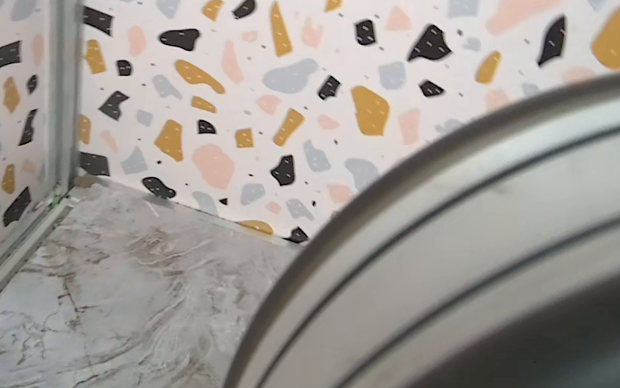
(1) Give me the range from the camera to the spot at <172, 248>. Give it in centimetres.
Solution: approximately 59.5 centimetres
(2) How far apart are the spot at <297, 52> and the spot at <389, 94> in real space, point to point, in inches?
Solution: approximately 4.5 inches
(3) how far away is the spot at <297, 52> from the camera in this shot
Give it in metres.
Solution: approximately 0.573 metres
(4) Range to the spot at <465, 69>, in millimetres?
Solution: approximately 571 millimetres
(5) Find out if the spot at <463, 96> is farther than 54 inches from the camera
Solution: no
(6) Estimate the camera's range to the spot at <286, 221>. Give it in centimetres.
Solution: approximately 68.8 centimetres
